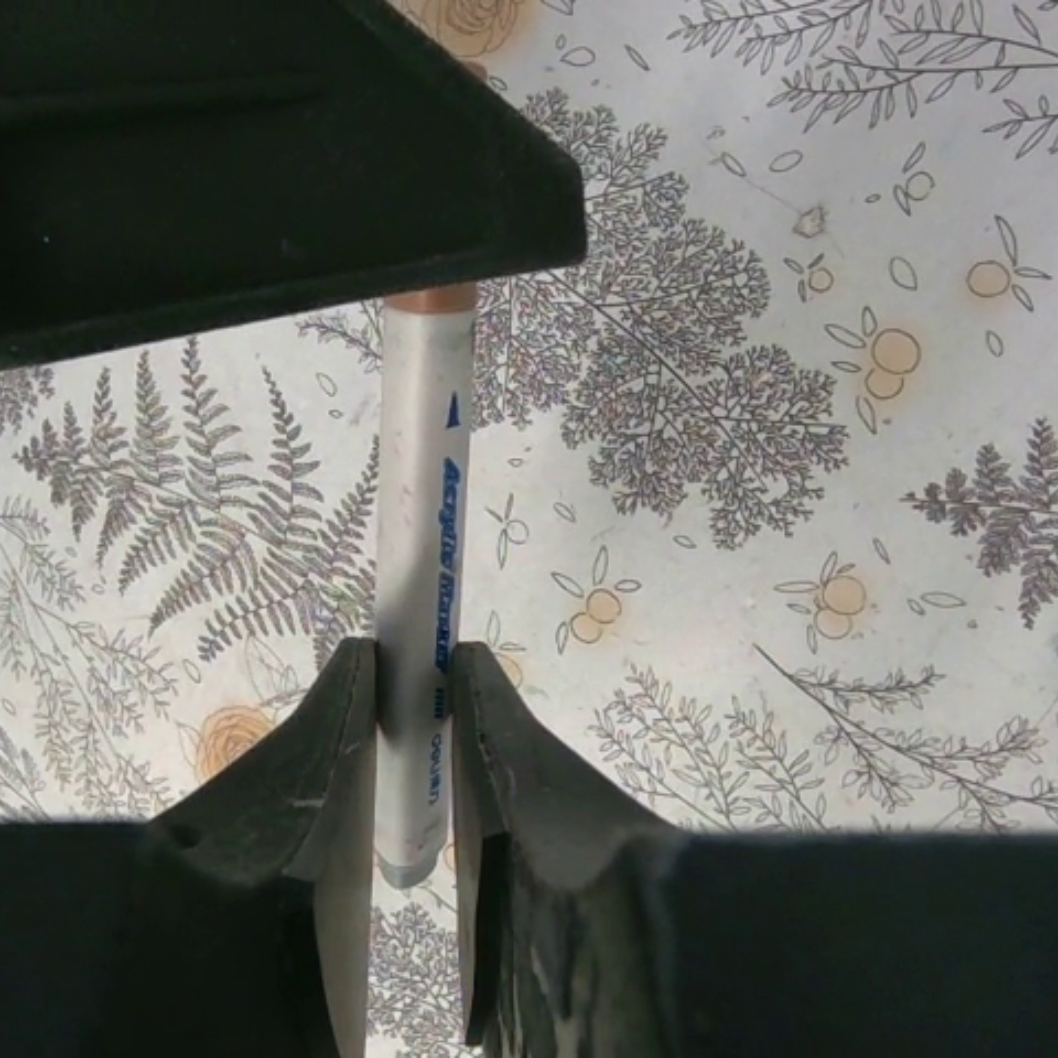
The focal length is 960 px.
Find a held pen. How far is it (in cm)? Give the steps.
Position in the image: (428, 486)
Edges: (376, 585), (457, 588)
Apparent size = √((457 - 376)² + (588 - 585)²) = 81 px
Actual size ≈ 1.2 cm
Distance = focal length · actual size / apparent size = 960 · 1.2 / 81 = 14.2 cm
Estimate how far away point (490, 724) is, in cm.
10.3
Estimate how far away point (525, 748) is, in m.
0.096
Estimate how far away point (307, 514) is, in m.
0.295
